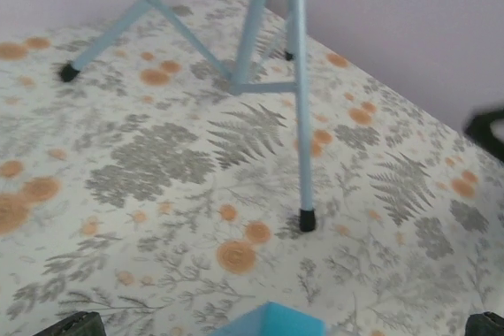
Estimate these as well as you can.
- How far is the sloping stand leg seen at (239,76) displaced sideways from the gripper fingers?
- 6 cm left
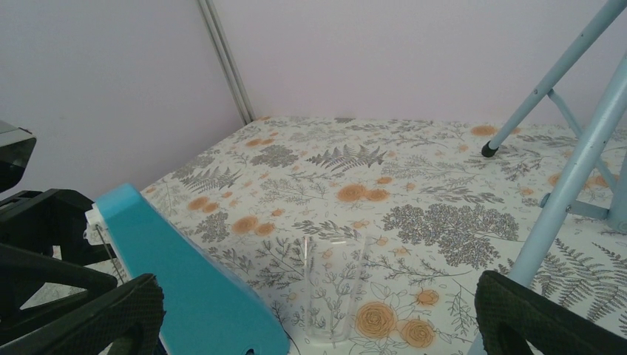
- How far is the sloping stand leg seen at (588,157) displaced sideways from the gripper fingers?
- 16 cm right
